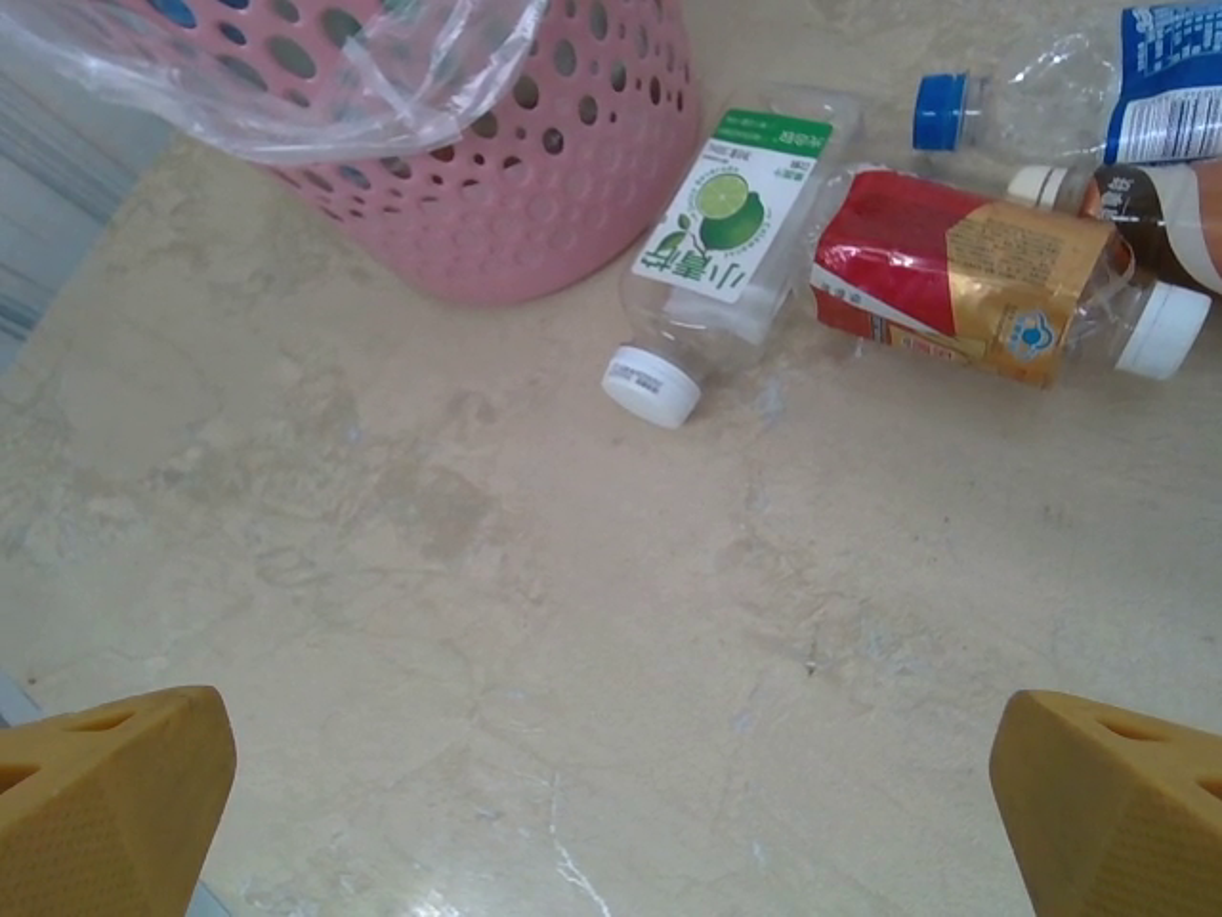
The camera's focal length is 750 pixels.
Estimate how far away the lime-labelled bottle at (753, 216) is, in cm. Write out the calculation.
True size: about 16.5 cm
Edge pixels: (634, 411), (830, 92)
Size in pixels = sqrt((830 - 634)^2 + (411 - 92)^2) = 374 px
Distance = focal length * true size / size in pixels = 750 * 16.5 / 374 = 33.1 cm
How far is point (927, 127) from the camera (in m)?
0.32
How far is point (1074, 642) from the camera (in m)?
0.25
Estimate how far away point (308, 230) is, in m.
0.48
